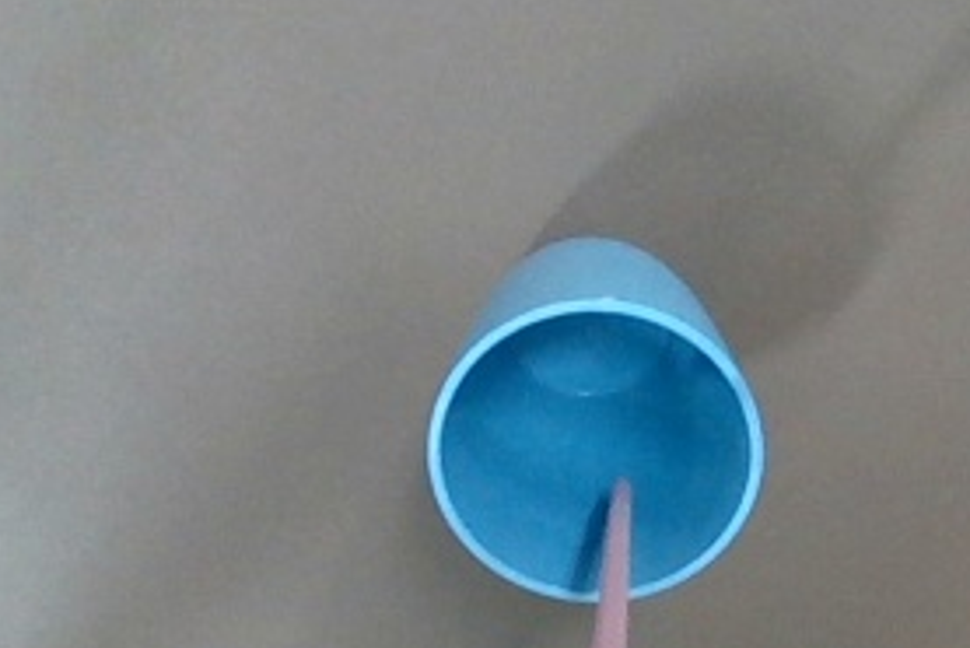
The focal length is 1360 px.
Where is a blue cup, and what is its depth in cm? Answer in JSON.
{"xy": [593, 380], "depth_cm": 40.5}
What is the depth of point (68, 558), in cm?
43.0
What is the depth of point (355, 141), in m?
0.384
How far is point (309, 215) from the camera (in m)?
0.392
